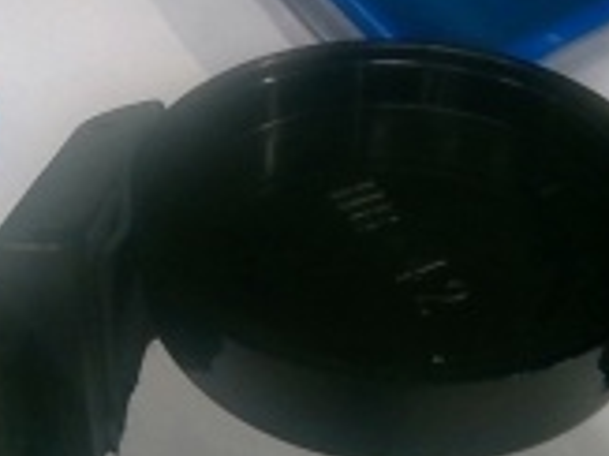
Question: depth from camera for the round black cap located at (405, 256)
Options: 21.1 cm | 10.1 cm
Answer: 10.1 cm

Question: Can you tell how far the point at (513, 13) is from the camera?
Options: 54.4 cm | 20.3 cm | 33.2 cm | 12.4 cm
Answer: 20.3 cm

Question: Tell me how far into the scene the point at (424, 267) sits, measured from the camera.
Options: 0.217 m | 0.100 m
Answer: 0.100 m

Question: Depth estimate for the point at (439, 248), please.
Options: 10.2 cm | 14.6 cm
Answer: 10.2 cm

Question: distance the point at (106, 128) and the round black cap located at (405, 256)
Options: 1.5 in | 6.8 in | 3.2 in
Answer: 1.5 in

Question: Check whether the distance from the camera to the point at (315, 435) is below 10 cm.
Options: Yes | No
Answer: Yes

